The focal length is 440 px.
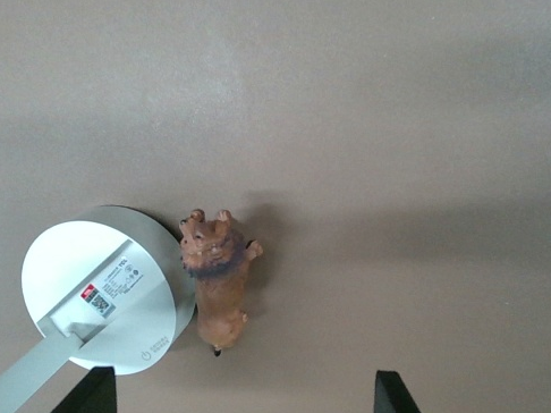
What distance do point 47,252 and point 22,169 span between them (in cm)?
7.2

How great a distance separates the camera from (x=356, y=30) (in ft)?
0.829

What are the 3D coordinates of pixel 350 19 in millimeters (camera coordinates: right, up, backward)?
(42, 105, -252)

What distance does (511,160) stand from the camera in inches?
10.01

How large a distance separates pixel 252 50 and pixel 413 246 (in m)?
0.157

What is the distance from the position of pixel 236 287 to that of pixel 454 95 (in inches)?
6.53

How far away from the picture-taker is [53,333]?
0.312m

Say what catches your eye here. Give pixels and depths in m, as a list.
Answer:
- lion statue [217,279]: 0.237 m
- white round disc [106,287]: 0.303 m

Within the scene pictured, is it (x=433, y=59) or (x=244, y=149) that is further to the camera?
(x=244, y=149)

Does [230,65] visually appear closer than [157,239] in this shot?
Yes

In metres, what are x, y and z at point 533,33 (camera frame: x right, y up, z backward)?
(0.136, 0.091, -0.236)

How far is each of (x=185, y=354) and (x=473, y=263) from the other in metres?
0.219

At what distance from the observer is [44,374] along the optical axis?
0.261 meters

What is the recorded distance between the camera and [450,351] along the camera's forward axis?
0.292 metres

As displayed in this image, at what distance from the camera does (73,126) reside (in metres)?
0.303

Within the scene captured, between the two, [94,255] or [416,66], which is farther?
[94,255]

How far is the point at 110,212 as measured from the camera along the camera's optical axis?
29.8cm

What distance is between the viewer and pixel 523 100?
0.804 ft
